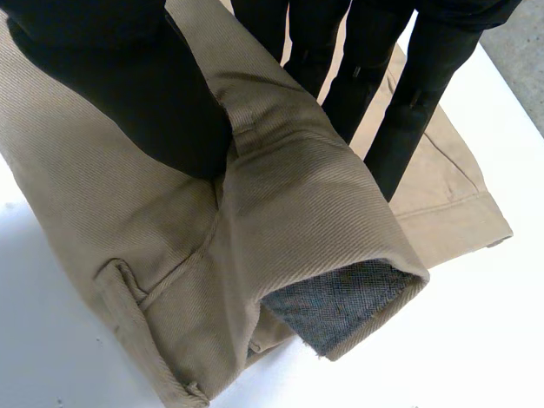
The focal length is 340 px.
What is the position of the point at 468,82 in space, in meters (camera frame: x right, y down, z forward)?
(0.275, -0.169, 0.476)

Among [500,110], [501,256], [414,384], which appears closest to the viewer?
[414,384]

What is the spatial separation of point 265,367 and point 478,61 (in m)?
0.604

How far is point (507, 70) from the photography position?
0.594 metres

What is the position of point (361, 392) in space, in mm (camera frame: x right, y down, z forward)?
(48, 101, 184)

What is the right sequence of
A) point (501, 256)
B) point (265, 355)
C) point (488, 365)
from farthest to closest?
point (501, 256) → point (488, 365) → point (265, 355)

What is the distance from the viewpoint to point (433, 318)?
9.33 inches

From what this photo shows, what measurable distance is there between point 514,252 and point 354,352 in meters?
0.248

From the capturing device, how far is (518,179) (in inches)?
16.86

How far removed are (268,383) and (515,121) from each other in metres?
0.567

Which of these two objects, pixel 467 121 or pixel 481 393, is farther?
pixel 467 121

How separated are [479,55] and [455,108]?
25.0cm

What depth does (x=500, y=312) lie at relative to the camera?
284 mm

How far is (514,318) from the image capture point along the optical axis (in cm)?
29.2

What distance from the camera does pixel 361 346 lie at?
19.5cm

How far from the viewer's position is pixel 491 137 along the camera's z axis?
17.15 inches

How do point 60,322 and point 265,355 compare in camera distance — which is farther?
point 265,355

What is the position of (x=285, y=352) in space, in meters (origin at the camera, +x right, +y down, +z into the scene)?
(0.007, 0.073, 0.169)

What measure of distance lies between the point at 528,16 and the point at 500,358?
0.572m

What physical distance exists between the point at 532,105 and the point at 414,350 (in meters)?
0.571

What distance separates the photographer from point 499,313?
0.923 ft

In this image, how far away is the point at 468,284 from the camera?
275 mm
